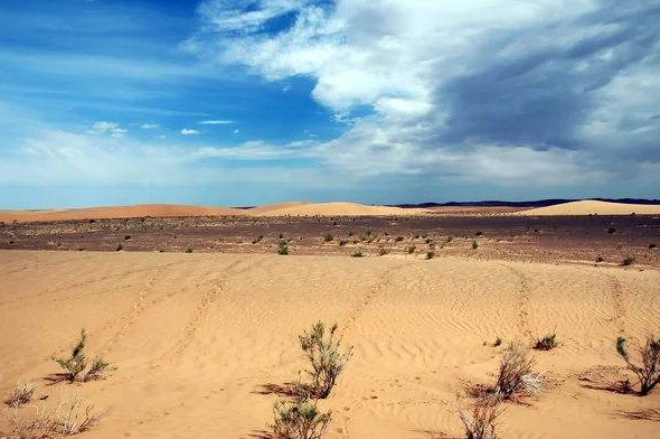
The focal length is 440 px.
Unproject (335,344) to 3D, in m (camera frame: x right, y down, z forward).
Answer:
(0.11, 2.72, 9.52)

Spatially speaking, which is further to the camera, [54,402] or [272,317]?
[272,317]

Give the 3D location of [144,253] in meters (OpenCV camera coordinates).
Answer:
(-8.16, 1.51, 19.29)

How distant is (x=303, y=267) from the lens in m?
15.8

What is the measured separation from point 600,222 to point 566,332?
46128mm

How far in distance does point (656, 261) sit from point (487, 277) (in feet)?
33.8

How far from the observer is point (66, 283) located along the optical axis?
45.8 feet

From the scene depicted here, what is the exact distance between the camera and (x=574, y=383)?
24.3 ft

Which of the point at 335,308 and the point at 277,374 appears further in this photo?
the point at 335,308

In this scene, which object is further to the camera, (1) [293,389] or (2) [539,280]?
(2) [539,280]

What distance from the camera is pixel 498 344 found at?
944cm

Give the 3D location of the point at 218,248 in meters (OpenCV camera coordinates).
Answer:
(-6.80, 1.75, 26.74)

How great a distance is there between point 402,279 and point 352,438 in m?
8.50

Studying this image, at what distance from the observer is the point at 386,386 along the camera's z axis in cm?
751

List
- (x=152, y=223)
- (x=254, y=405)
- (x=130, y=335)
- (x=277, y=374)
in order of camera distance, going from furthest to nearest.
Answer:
1. (x=152, y=223)
2. (x=130, y=335)
3. (x=277, y=374)
4. (x=254, y=405)

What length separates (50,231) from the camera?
147 feet

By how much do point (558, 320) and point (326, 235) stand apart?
78.9 ft

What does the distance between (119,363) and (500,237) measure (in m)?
28.5

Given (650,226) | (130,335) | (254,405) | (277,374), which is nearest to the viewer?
(254,405)

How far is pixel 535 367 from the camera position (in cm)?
818

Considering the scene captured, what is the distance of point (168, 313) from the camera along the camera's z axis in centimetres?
1162

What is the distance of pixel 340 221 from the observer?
6034 cm

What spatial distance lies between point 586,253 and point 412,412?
19.8 meters
